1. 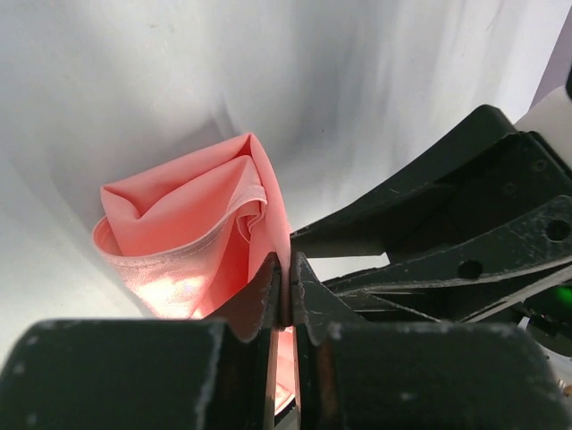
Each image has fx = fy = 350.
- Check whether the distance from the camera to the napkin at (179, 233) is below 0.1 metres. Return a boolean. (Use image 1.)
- false
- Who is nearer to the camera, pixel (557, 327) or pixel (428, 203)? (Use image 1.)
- Pixel (428, 203), by the look of it.
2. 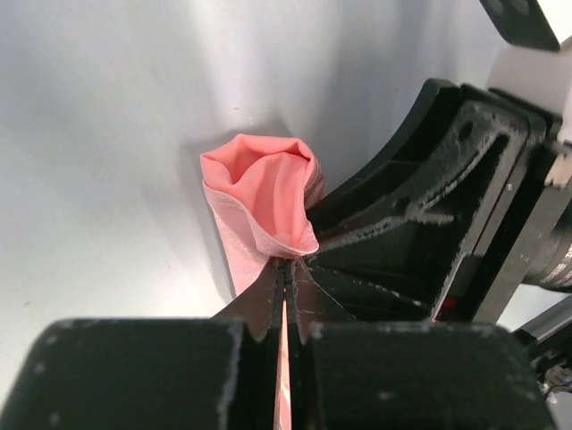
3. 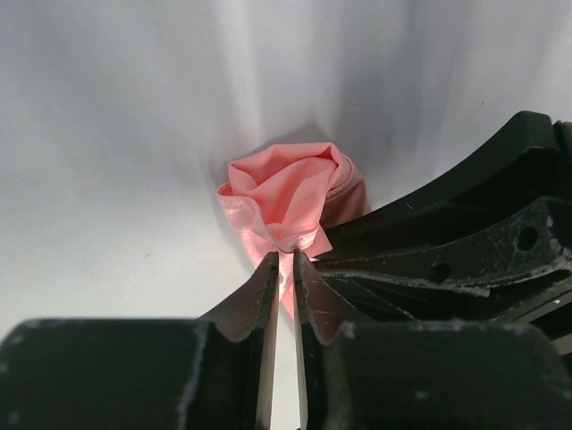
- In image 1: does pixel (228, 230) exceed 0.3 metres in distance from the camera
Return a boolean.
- false
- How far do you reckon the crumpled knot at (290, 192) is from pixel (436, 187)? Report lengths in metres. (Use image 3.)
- Looks like 0.064 metres.
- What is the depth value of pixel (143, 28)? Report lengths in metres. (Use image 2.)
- Somewhere near 0.137 metres.
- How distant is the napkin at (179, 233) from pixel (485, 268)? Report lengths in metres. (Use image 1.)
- The distance is about 0.121 metres.
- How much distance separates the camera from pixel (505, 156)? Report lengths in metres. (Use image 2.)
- 0.111 metres from the camera.
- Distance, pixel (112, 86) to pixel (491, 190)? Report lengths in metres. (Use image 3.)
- 0.153 metres
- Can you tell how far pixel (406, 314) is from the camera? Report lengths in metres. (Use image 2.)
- 0.152 metres or so.
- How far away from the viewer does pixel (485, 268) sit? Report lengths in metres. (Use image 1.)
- Around 0.136 metres.
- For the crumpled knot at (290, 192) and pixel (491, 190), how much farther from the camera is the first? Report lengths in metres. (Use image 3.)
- The crumpled knot at (290, 192) is 0.030 metres farther back.
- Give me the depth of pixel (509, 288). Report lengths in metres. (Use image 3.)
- Estimated at 0.122 metres.
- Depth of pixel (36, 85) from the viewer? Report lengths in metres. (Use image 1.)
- Estimated at 0.104 metres.
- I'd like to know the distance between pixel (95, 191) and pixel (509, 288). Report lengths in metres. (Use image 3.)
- Just about 0.171 metres.
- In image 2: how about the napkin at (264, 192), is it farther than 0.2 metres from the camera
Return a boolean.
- false
